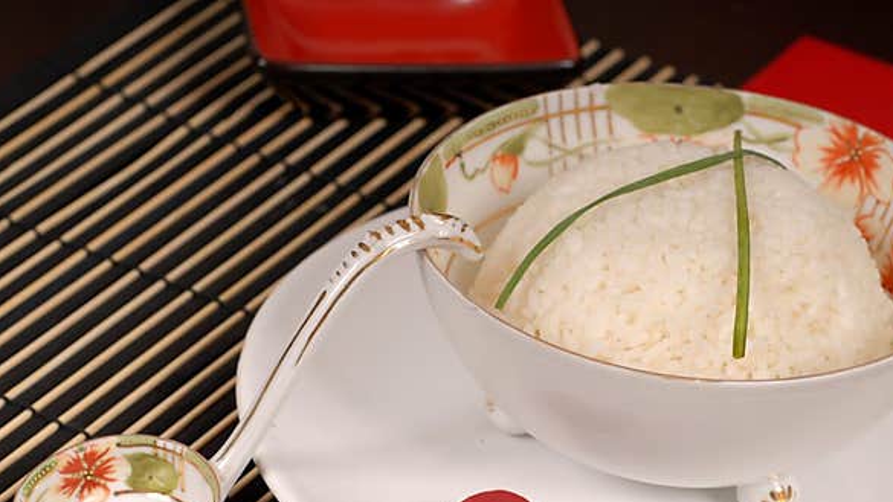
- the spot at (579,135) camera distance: 73.3 centimeters
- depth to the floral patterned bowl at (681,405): 64.7 centimeters
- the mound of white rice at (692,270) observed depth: 67.0 centimeters
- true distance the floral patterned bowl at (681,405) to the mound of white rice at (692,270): 4.1 centimeters
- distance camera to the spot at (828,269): 67.9 centimeters
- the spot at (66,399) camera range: 74.9 centimeters
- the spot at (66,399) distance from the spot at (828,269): 20.9 centimeters
